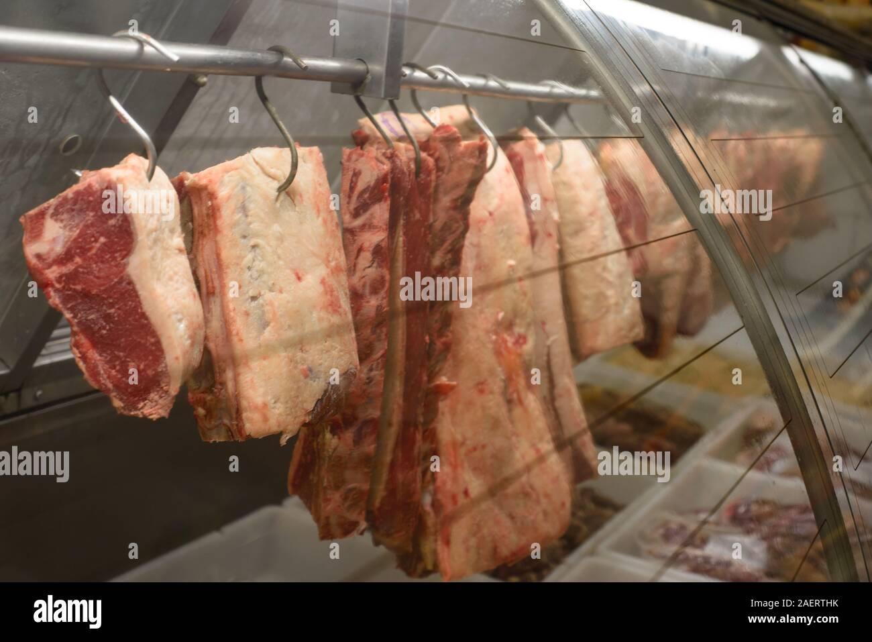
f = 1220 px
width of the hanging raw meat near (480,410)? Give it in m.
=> 0.210 m
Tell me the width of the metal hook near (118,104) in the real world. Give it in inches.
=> 3.0 in
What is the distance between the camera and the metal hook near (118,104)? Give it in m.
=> 1.176 m
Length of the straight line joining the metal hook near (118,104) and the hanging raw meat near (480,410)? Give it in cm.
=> 61.7 cm
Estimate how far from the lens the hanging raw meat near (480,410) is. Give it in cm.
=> 155.5 cm
